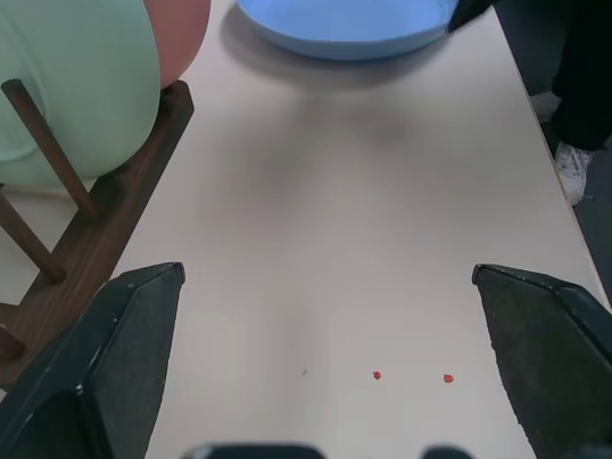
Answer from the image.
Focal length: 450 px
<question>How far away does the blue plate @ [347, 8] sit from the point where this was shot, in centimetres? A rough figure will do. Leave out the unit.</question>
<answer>36</answer>
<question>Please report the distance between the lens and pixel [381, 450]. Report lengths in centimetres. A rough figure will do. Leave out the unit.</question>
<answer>17</answer>
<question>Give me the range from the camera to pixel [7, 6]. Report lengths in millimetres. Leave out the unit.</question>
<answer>151</answer>
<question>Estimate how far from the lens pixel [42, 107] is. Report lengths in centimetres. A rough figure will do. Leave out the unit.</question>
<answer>18</answer>
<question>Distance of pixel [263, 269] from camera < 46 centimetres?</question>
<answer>Yes.</answer>
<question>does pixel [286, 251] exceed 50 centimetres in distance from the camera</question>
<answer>No.</answer>
